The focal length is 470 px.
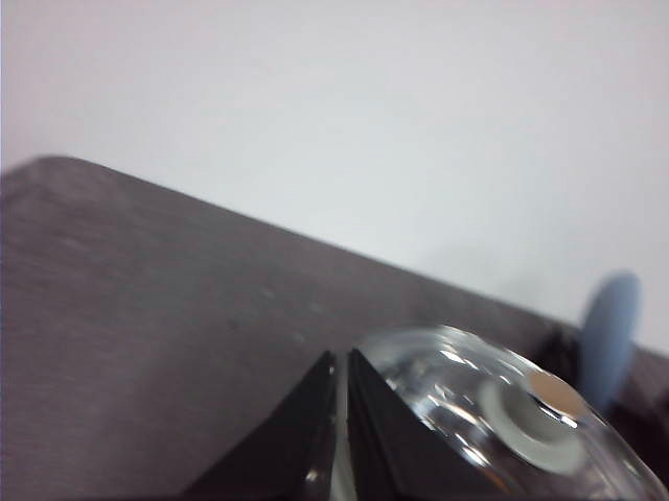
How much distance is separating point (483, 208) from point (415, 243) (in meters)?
0.13

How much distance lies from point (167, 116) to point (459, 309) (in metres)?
0.55

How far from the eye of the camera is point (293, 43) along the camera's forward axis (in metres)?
0.67

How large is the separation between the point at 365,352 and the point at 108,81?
58.9cm

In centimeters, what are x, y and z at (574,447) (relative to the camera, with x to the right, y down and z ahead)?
(13.7, 12.0, 28.9)

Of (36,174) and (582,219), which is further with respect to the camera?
(582,219)

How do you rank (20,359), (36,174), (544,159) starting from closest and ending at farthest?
(20,359) → (36,174) → (544,159)

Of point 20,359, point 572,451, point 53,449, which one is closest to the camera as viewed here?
point 572,451

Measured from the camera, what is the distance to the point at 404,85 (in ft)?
2.28

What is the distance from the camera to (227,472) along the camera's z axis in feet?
0.24

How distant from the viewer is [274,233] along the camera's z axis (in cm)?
78.0

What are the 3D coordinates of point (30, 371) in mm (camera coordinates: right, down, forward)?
(-266, 102, 399)

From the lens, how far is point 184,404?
1.404 ft

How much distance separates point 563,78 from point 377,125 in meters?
0.28

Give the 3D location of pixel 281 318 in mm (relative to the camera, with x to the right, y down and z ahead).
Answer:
(-82, 86, 590)

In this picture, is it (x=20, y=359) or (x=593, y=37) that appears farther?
(x=593, y=37)

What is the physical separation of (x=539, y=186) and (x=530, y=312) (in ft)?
0.83

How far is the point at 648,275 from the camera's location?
85.8cm

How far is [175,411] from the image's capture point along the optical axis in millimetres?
418

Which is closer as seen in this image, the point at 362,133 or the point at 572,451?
the point at 572,451

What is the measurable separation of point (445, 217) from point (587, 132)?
0.25 meters

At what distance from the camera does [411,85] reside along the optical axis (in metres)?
0.69

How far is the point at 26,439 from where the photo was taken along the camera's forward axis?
0.35 metres
